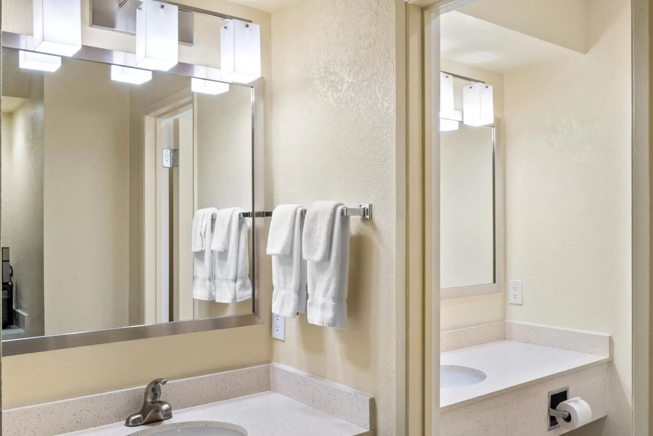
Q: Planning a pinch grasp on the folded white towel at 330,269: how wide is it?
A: Approximately 0.6 ft.
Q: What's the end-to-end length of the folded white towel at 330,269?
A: 1.7 ft or so.
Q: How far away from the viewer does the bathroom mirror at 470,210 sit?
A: Estimated at 10.9 ft.
